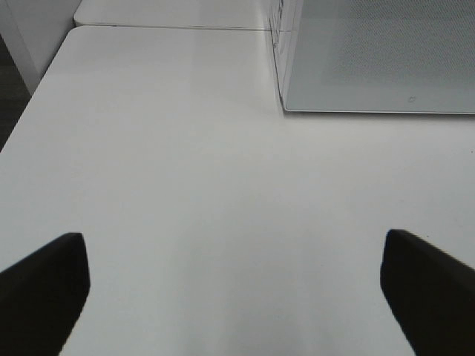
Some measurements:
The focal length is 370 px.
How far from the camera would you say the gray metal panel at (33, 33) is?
560 millimetres
